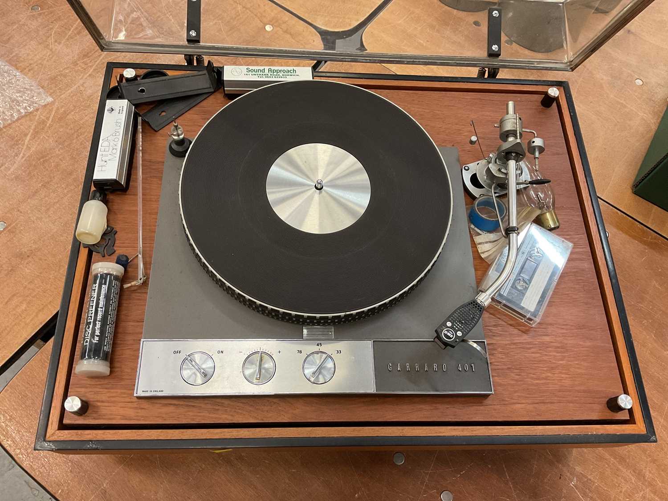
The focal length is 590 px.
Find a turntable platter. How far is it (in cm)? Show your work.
Pixel: (315, 200)
Endpoints: (181, 182), (450, 220)
Size in pixels = √((450 − 181)² + (220 − 182)²) = 272 px
Physical size ≈ 30.3 cm
Depth = focal length × physical size / size in pixels = 590 × 30.3 / 272 = 65.7 cm
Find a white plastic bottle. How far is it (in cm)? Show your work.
Pixel: (92, 219)
Endpoints: (86, 243), (99, 191)
Size in pixels = √((99 − 86)² + (243 − 191)²) = 54 px
Physical size ≈ 6.0 cm
Depth = focal length × physical size / size in pixels = 590 × 6.0 / 54 = 65.6 cm
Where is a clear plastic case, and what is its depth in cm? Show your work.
Pixel: (530, 274)
Endpoints: (510, 314), (550, 232)
Size in pixels = √((550 − 510)² + (314 − 232)²) = 91 px
Physical size ≈ 10.6 cm
Depth = focal length × physical size / size in pixels = 590 × 10.6 / 91 = 68.7 cm
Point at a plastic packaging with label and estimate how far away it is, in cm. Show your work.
Pixel: (99, 320)
Endpoints: (91, 376), (109, 262)
Size in pixels = √((109 − 91)² + (376 − 262)²) = 115 px
Physical size ≈ 12.0 cm
Depth = focal length × physical size / size in pixels = 590 × 12.0 / 115 = 61.6 cm
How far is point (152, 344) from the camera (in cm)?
61.9
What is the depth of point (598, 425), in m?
0.642
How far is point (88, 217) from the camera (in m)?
0.659
